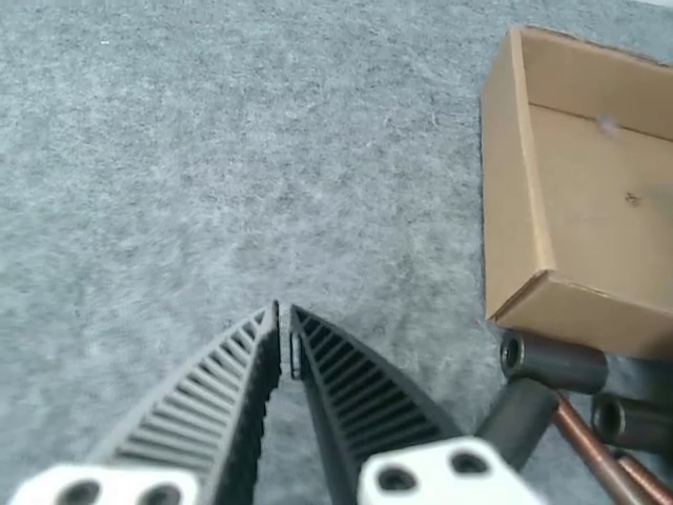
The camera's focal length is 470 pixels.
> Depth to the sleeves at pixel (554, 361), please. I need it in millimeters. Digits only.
160
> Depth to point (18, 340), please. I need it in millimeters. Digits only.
157
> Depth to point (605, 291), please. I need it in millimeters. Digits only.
149
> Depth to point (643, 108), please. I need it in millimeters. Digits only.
258
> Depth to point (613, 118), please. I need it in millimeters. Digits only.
265
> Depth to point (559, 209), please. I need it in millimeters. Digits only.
228
